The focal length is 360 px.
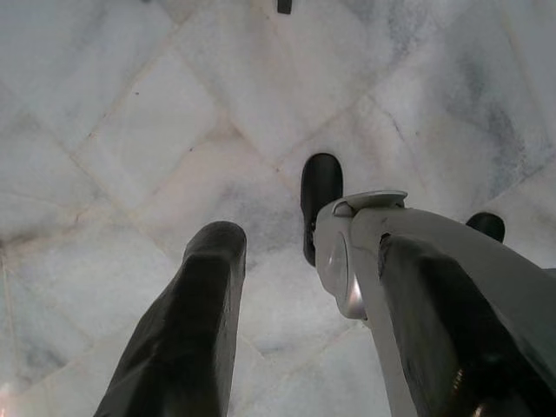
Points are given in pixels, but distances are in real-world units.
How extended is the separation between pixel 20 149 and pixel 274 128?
0.454 metres

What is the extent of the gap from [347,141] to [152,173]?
348mm

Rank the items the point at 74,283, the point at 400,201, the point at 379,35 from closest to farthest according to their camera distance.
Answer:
the point at 400,201 < the point at 379,35 < the point at 74,283

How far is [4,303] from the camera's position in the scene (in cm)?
66.4

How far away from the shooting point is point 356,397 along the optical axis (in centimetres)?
68.0

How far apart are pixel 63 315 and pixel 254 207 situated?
0.426m

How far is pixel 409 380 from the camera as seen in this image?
83mm

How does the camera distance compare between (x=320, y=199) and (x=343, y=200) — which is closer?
(x=343, y=200)

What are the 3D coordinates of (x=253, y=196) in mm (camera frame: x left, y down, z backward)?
(52, -22, -628)

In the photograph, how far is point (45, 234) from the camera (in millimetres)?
651

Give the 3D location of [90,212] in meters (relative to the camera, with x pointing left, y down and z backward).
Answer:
(0.350, 0.005, -0.641)

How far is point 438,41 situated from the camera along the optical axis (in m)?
0.582

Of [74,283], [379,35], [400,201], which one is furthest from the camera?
[74,283]

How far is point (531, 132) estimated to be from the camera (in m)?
0.602

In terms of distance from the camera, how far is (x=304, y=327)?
25.92 inches

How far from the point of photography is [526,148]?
23.87 inches

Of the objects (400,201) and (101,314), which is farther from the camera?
(101,314)

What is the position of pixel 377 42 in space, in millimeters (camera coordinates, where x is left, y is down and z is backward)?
(-157, -277, -584)

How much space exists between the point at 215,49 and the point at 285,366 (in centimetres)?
58.4

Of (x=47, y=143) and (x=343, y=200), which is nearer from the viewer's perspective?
(x=343, y=200)

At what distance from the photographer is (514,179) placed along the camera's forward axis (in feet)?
2.015

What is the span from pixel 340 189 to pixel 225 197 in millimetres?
201

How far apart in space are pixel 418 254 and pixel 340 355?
64.5cm
